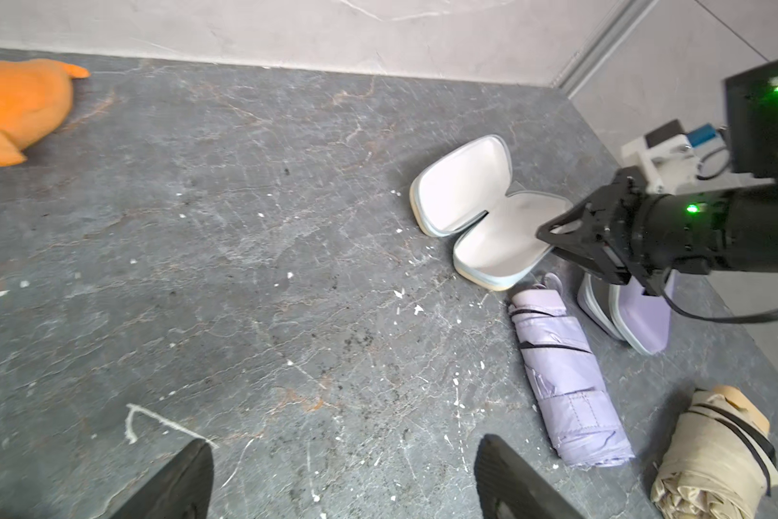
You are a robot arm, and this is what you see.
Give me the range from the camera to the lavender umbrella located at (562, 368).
Estimated at 30.3 cm.

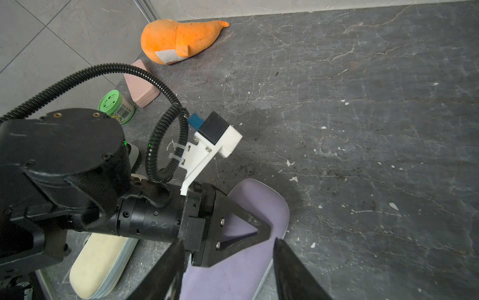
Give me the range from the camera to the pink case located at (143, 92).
Estimated at 42.0 cm.

